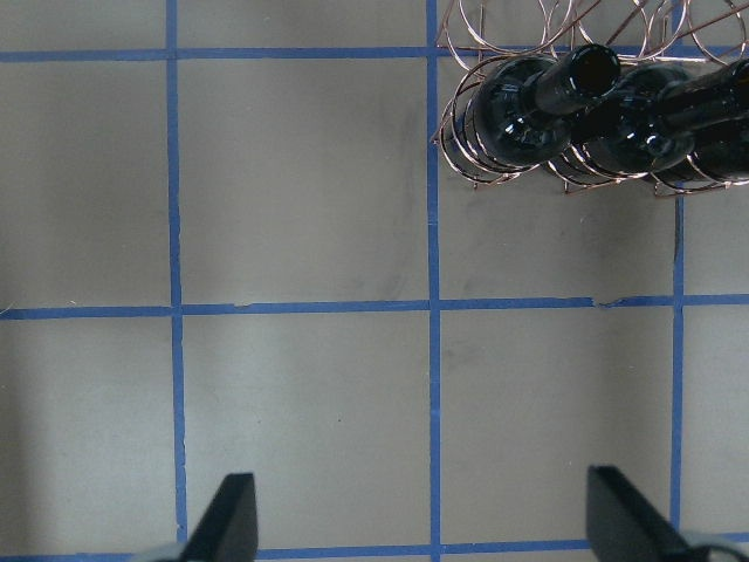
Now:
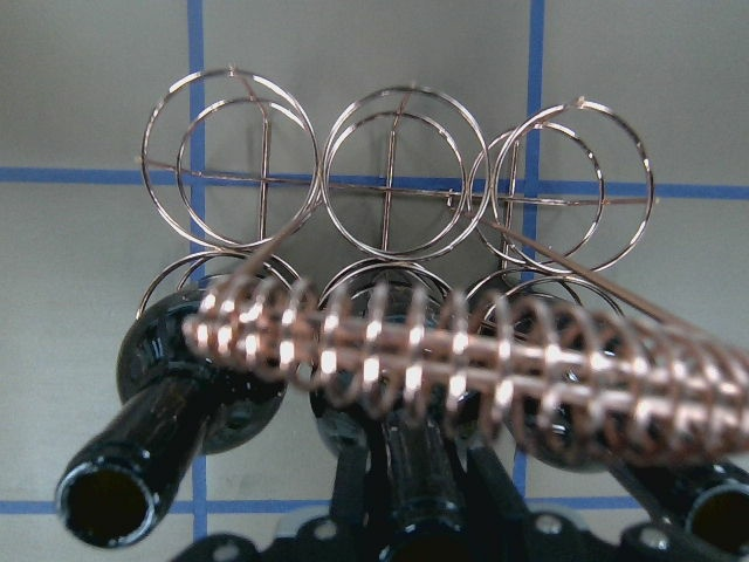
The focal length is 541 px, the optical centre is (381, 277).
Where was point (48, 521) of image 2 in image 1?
[319, 319]
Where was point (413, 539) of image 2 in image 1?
moved
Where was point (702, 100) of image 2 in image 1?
out of view
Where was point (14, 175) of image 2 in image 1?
[299, 53]
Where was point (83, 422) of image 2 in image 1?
[347, 239]
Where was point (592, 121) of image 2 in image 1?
out of view
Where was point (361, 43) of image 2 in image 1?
out of view
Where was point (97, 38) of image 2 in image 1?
out of view
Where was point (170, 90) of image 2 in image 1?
out of view
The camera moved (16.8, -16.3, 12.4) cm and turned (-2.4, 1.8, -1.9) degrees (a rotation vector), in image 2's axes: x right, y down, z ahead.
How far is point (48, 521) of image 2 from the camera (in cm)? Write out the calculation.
Match in image 1: (319, 319)
Lens distortion: small
Without the rotation = (319, 319) rotated by (2.4, -1.8, 1.9) degrees = (301, 294)
Parallax in x = 301 − 48 = 253 px
Pixels from centre = 301 − 381 = -80 px
Depth = (focal length × move right − pixels from centre × move ahead) / parallax = (541 × 16.8 − (-80) × 12.4) / 253 = (9088.8 − (-992)) / 253 = 10080.8 / 253 = 39.8 cm
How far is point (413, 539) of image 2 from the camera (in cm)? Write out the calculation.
Match in image 1: it moved, so can't triangulate
Depth ≈ 11.7 cm
